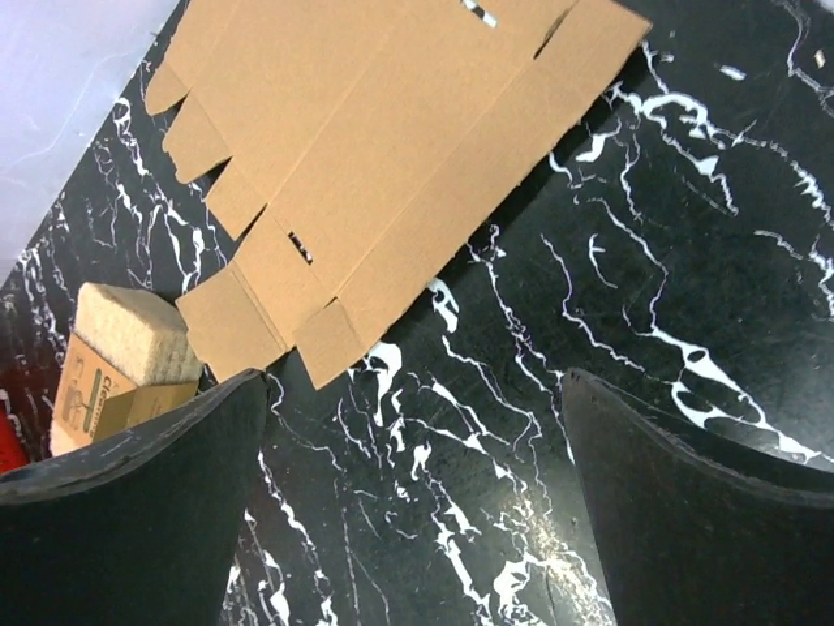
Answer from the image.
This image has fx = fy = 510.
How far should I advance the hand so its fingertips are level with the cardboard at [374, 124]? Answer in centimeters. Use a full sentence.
Depth-wise, along the approach, the cardboard at [374, 124] lies in front of the fingers by 20.8 centimetres.
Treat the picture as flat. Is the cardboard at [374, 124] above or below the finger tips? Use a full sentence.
The cardboard at [374, 124] appears above the finger tips in the picture.
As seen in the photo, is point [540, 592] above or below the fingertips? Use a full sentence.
In the photo, point [540, 592] is below the fingertips.
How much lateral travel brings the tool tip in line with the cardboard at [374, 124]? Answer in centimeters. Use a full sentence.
Lining my fingers up with the cardboard at [374, 124] takes a sideways move of 2.6 centimetres to the left.
